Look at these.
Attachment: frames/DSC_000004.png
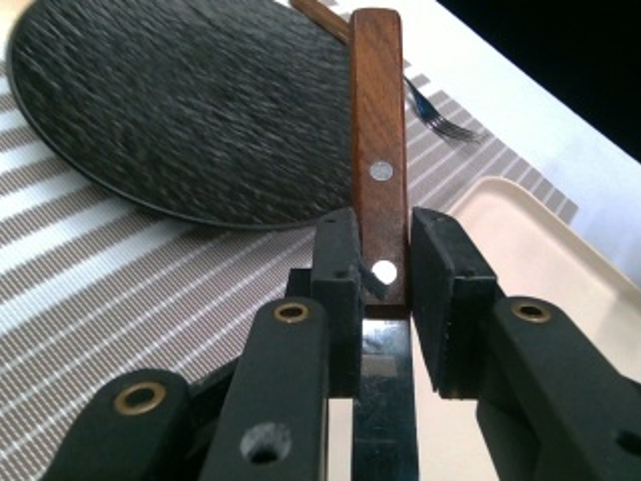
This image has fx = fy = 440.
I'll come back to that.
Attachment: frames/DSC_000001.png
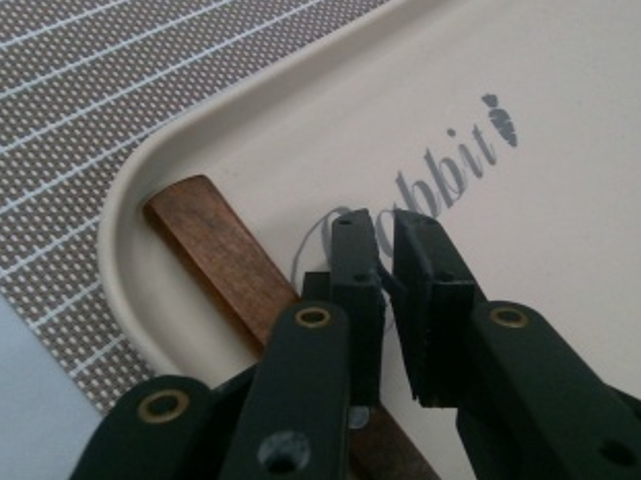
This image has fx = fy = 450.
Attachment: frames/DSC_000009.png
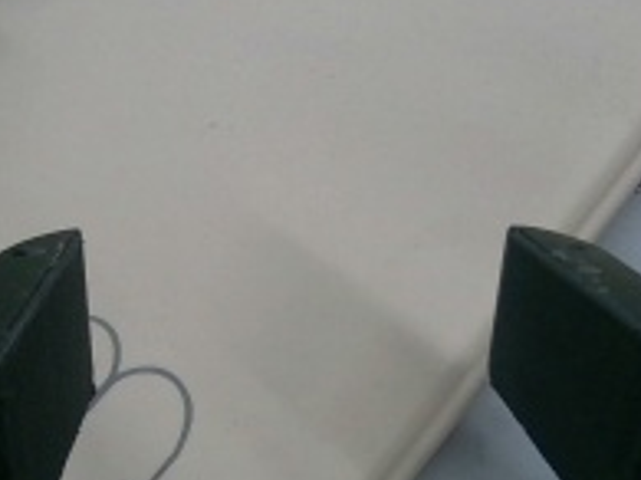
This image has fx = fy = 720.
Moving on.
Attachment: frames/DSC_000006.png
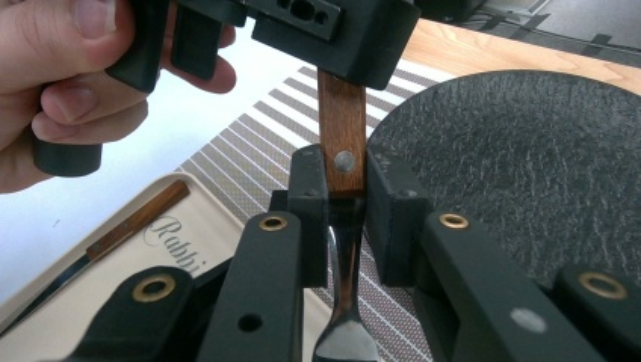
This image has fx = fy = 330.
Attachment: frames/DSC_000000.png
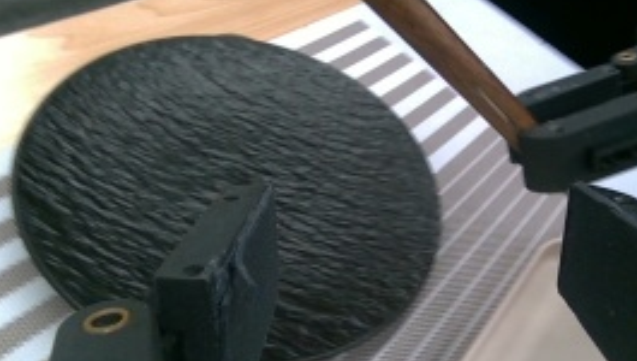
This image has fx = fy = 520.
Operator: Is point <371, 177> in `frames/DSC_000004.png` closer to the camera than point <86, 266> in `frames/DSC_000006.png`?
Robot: yep
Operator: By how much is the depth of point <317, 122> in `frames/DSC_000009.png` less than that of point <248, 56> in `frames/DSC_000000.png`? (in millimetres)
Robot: 166 millimeters
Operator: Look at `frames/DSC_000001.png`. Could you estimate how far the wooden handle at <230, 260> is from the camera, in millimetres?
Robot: 97 millimeters
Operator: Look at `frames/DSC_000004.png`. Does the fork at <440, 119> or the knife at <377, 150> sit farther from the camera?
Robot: the fork
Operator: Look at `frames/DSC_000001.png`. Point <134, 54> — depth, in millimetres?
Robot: 122 millimeters
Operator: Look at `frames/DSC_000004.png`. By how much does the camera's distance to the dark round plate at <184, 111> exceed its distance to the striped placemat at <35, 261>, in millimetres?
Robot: 62 millimeters
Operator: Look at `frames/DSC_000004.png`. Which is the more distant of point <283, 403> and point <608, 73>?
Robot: point <608, 73>
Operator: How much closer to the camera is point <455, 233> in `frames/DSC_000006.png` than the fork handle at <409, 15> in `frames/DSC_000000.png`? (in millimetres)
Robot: 67 millimeters
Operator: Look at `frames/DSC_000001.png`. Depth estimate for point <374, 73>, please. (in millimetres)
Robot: 138 millimeters
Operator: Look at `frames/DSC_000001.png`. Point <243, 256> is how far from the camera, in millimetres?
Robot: 98 millimeters
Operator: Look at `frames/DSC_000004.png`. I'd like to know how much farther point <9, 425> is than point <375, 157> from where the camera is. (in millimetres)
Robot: 39 millimeters
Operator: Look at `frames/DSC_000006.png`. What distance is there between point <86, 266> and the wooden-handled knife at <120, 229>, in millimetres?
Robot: 39 millimeters
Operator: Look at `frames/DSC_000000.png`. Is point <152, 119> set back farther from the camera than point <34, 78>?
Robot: nope
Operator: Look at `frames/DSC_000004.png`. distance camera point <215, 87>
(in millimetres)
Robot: 263 millimeters
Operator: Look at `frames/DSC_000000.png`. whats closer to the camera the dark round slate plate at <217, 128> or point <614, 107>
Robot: point <614, 107>
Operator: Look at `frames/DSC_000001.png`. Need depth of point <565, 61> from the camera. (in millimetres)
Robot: 167 millimeters
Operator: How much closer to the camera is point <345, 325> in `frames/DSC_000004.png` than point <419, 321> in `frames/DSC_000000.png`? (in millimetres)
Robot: 184 millimeters
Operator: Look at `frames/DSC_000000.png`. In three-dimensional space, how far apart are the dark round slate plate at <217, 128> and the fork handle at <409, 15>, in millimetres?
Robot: 182 millimeters
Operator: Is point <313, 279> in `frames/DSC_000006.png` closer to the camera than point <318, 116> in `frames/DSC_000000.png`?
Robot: yep
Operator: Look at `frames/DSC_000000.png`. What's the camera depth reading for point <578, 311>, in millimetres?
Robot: 95 millimeters
